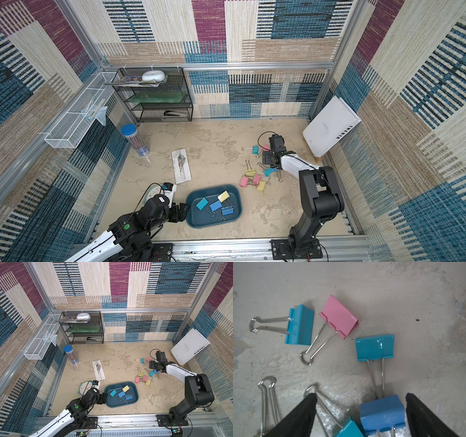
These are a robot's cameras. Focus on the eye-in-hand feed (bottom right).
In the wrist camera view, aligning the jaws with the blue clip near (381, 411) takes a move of 2.3cm right and 3.9cm down.
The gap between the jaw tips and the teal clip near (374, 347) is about 6.8cm.
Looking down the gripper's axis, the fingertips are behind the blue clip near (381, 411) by 1.7cm.
